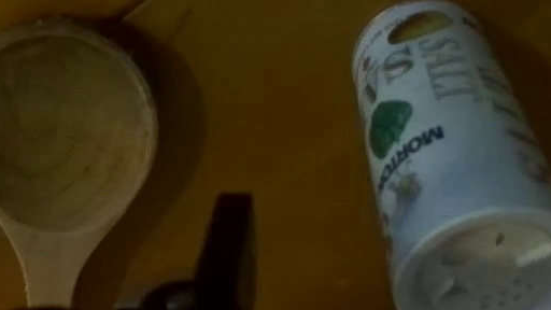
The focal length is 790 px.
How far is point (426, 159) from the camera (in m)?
0.171
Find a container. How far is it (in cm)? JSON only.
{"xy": [490, 258], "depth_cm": 16.2}
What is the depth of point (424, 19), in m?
0.215
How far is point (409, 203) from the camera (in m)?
0.167
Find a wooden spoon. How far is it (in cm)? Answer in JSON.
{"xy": [59, 115], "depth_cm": 23.7}
